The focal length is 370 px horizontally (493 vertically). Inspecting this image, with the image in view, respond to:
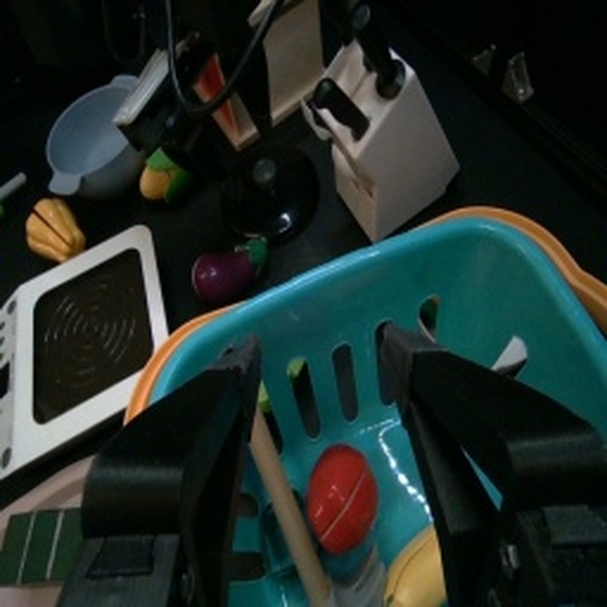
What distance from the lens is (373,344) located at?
0.252 metres

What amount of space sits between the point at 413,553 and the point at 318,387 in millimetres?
96

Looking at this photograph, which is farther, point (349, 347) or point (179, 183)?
point (179, 183)

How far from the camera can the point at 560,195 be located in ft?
1.130

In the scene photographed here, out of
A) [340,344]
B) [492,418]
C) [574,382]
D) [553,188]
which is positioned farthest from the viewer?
[553,188]

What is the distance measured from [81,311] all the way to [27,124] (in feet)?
1.081

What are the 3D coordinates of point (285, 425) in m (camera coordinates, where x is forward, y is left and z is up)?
(0.266, 0.014, -0.066)

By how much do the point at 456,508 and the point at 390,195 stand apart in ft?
0.796

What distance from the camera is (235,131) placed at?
429mm

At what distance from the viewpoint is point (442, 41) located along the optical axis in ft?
1.435

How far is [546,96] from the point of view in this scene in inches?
14.29

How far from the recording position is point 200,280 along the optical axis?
0.330 m

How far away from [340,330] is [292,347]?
31 mm

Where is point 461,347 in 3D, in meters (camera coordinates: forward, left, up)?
(0.255, -0.107, -0.024)

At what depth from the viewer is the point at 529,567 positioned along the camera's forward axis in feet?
0.227

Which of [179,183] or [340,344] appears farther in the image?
[179,183]

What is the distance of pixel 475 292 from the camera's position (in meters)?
0.231

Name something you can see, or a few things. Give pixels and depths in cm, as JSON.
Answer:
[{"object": "teal basket", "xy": [487, 297], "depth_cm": 22.7}, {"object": "red tomato", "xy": [337, 492], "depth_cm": 22.7}]
